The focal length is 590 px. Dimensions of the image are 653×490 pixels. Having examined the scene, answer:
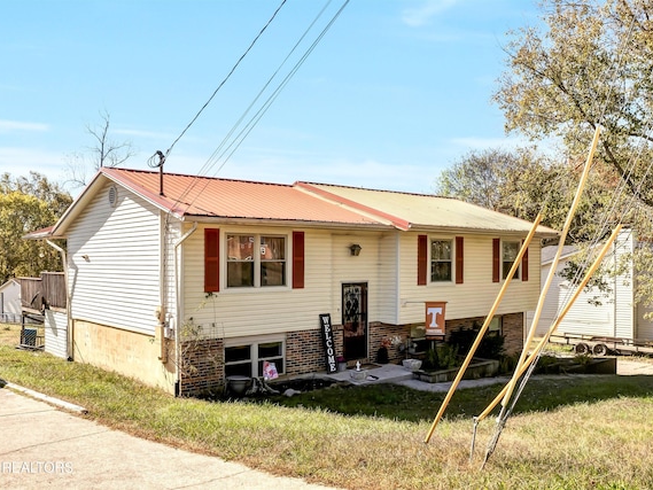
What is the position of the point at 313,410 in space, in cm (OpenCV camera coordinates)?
(-24, 317, 1133)

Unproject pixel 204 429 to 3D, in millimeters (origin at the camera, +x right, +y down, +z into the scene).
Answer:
(-1726, 2624, 8413)

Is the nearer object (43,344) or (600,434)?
(600,434)

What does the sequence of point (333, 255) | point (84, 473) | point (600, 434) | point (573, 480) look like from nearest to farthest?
point (573, 480) → point (84, 473) → point (600, 434) → point (333, 255)

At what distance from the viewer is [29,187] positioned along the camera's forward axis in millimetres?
52222

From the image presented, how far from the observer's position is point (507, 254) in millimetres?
19341

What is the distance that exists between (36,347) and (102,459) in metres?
13.3

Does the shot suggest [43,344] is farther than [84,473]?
Yes

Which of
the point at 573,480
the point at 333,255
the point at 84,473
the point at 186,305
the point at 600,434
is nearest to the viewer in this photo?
the point at 573,480

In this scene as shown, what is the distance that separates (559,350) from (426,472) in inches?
872

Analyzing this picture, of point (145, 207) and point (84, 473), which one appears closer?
point (84, 473)

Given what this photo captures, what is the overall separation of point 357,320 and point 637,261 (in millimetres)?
9716

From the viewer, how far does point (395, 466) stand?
245 inches

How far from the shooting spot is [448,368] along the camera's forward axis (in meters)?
15.5

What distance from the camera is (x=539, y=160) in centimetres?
2133

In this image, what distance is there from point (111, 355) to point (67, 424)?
20.0 feet

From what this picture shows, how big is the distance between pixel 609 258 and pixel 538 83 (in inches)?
452

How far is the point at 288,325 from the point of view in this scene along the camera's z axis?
1399cm

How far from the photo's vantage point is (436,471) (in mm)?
6021

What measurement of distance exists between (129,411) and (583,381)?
40.5 feet

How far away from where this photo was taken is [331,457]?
21.8 ft

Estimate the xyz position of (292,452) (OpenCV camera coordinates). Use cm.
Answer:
(-40, 245, 696)

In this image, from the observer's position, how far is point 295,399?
40.6ft
